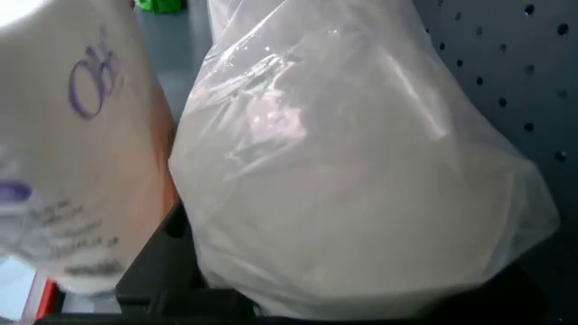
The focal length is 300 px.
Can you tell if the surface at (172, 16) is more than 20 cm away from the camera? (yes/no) Yes
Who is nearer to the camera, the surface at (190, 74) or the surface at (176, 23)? The surface at (190, 74)
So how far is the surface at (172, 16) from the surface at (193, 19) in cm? Approx. 3.1 cm
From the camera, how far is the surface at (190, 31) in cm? Approx. 40.8 cm
